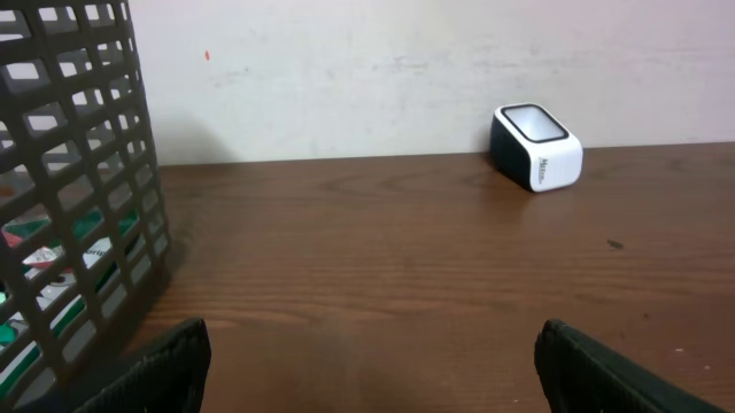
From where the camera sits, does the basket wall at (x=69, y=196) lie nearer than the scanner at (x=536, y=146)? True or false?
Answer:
true
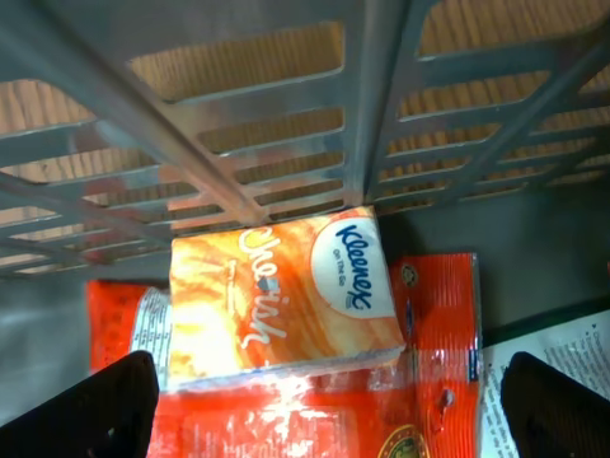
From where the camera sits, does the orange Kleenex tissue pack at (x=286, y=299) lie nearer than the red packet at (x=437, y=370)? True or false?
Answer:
true
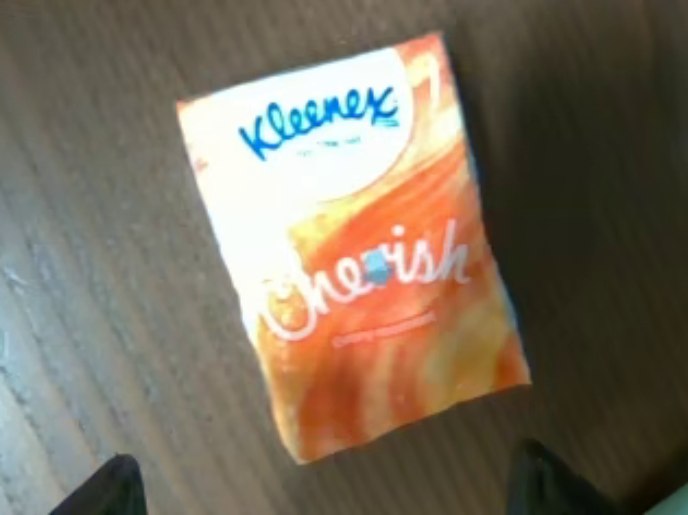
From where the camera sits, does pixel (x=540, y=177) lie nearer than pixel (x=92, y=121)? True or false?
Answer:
false
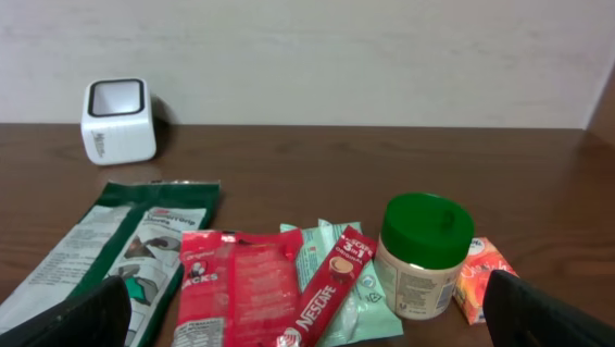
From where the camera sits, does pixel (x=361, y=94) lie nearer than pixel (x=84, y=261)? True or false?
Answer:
false
